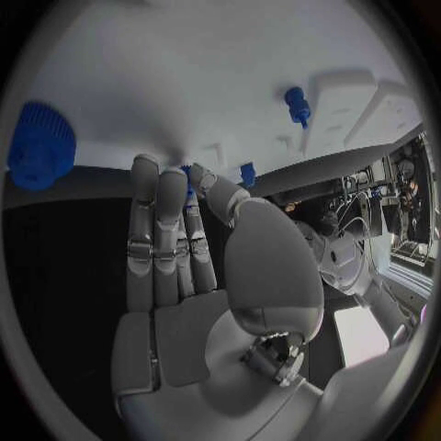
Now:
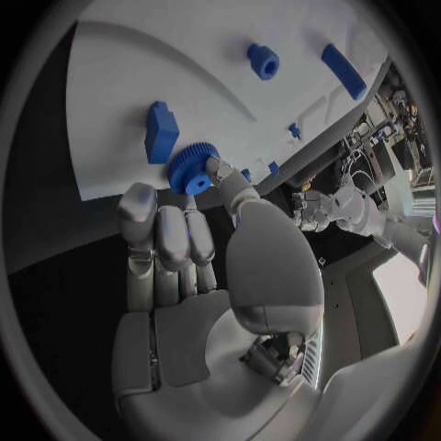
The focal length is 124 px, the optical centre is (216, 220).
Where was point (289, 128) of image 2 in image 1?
[287, 97]
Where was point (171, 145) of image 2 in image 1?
moved
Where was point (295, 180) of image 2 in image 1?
[280, 197]
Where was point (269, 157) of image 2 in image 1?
[241, 152]
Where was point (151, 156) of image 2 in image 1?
moved
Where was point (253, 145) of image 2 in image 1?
[185, 102]
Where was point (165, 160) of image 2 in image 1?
moved
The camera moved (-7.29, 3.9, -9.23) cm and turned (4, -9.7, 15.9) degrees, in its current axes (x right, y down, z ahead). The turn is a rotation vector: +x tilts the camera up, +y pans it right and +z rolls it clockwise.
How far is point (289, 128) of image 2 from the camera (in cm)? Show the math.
Same point in image 1: (287, 97)
Lens distortion: too large to triangulate
Depth ≈ 14.7 cm
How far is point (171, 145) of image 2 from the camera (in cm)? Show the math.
Same point in image 1: it moved, so can't triangulate
Depth ≈ 6.4 cm
